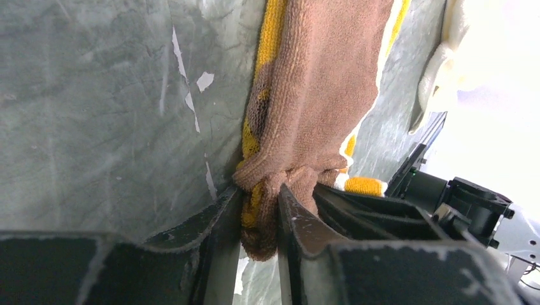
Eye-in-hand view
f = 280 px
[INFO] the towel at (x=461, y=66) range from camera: 0.355 m
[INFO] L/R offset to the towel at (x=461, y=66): right 0.256 m
